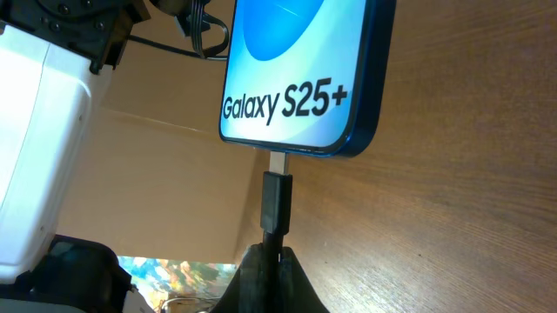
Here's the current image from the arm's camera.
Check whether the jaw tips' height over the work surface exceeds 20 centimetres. Yes
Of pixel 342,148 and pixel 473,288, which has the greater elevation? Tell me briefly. It's pixel 342,148.
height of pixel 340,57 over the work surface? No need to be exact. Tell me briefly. It's 25 centimetres up.
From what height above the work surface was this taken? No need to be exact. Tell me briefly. The camera is at 28 centimetres.
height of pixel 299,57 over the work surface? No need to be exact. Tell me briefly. Its height is 25 centimetres.
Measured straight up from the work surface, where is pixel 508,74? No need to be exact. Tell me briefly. Its height is 0 centimetres.
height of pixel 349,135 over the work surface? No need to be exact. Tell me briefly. It's 24 centimetres up.
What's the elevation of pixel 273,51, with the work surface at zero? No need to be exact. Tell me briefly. Its height is 26 centimetres.
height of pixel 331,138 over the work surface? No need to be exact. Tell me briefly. Its height is 25 centimetres.
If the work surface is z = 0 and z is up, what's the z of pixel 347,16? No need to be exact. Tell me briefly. Its height is 25 centimetres.
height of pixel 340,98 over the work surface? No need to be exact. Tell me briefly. Its height is 25 centimetres.
